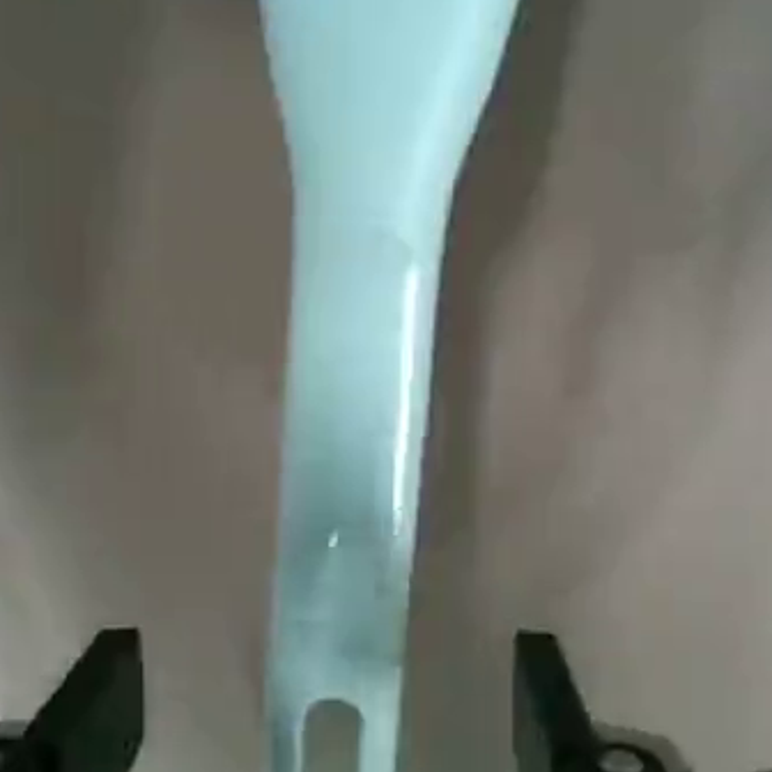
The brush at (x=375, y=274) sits 69 mm from the gripper's fingertips.
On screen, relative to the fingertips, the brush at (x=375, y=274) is higher.
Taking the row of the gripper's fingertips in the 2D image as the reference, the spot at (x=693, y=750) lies below it.
